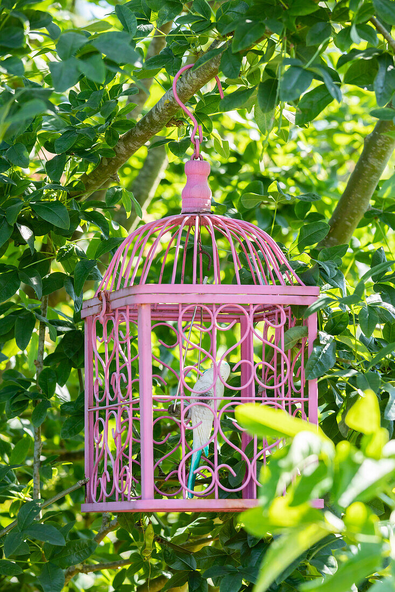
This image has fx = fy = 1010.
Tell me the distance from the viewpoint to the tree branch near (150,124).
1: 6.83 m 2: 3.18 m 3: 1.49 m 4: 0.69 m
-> 3: 1.49 m
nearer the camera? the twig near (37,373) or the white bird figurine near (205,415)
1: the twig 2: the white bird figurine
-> 2: the white bird figurine
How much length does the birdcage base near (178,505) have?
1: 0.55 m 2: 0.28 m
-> 2: 0.28 m
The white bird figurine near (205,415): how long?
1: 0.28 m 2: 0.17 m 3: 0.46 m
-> 2: 0.17 m
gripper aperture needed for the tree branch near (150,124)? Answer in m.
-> 0.03 m
